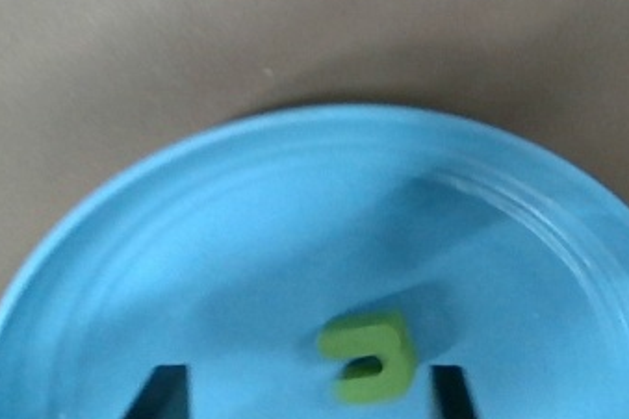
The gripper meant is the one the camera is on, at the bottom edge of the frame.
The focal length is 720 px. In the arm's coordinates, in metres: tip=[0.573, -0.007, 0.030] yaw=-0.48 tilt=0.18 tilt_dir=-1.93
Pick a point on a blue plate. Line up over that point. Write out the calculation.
Blue plate: pixel (286, 221)
Spot straight below the gripper: (312, 322)
Error right in the image: about -0.006 m
Error up in the image: about 0.029 m
Image right, in the arm's axes = (cos(yaw), sin(yaw)) = (cos(-0.48), sin(-0.48)) = (0.887, -0.462)
Image up, in the arm's axes = (-sin(yaw), cos(yaw)) = (0.462, 0.887)
Move = error right * image right + error up * image up = -0.006 * (0.887, -0.462) + 0.029 * (0.462, 0.887) = (0.008, 0.028) m
Goal = tip + move = (0.573, -0.007) + (0.008, 0.028) = (0.581, 0.021) m
Distance to move = sqrt(0.008^2 + 0.028^2) = 0.029 m
Already lined up (within 0.02 m)? 0.029 >= 0.02, so no
